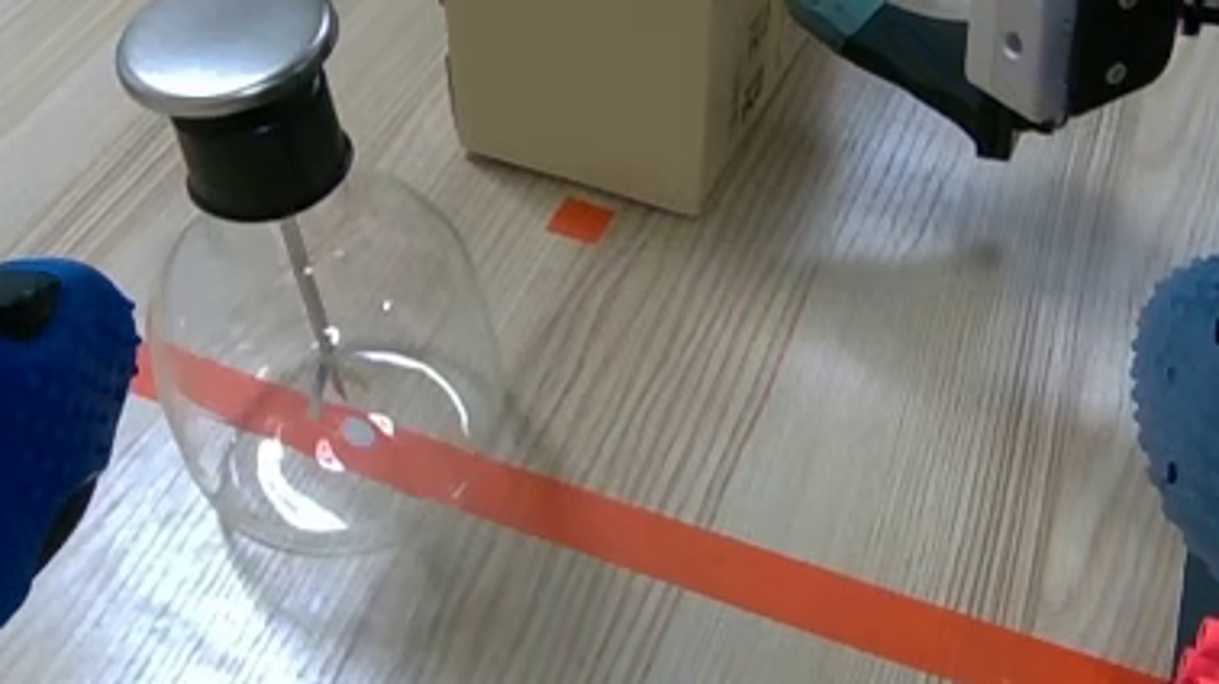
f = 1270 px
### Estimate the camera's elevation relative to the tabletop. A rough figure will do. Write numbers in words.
thirty-one centimetres

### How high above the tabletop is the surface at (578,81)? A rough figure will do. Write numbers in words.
five centimetres

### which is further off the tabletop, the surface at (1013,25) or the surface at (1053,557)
the surface at (1013,25)

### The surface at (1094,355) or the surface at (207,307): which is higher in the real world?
the surface at (207,307)

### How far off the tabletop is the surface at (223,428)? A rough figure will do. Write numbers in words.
six centimetres

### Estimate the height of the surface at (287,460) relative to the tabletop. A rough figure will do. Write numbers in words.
five centimetres

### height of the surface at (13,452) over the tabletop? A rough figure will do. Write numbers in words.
twenty-four centimetres

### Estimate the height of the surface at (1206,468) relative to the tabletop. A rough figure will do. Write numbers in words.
twenty-three centimetres

